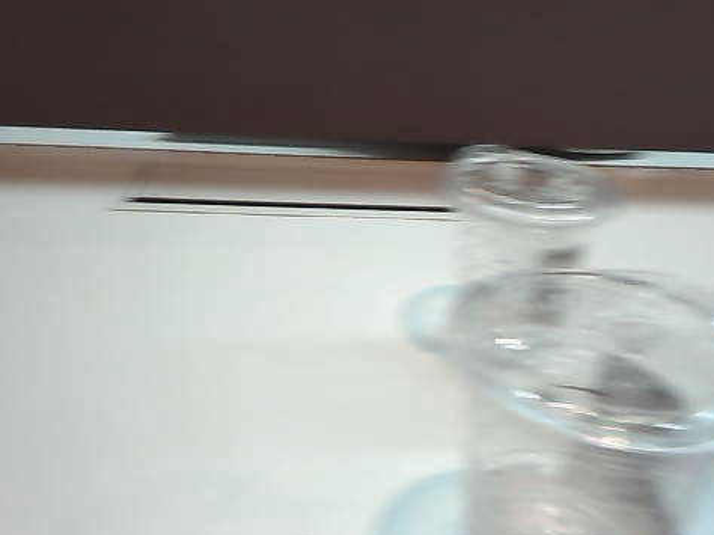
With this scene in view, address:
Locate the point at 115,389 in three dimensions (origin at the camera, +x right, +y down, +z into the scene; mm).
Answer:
(-132, 67, 379)

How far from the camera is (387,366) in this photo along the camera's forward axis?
0.405 meters

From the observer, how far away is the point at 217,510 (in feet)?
0.999

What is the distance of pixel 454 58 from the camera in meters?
0.671

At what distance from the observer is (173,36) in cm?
65.3

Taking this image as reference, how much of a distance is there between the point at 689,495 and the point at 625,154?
536 mm

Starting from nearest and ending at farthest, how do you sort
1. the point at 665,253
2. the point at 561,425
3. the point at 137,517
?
the point at 561,425 < the point at 137,517 < the point at 665,253

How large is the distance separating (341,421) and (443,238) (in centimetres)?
24.7

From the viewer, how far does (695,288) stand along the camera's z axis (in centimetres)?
49.9

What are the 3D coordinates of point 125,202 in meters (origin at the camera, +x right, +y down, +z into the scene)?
(-0.198, -0.055, 0.602)

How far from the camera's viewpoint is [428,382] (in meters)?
0.394

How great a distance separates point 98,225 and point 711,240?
517mm

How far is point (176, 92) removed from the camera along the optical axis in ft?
2.236

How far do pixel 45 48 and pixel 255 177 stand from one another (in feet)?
0.717

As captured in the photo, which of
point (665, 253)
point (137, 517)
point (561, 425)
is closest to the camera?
point (561, 425)

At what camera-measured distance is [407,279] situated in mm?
503

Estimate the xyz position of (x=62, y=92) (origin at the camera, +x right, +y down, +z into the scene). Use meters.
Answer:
(-0.280, -0.166, 0.678)

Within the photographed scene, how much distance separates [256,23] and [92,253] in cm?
27.2

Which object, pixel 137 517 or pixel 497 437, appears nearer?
pixel 497 437

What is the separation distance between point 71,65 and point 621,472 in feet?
2.097

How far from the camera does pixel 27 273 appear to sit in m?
0.487

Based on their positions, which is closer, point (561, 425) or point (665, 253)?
point (561, 425)

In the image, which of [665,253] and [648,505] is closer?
[648,505]
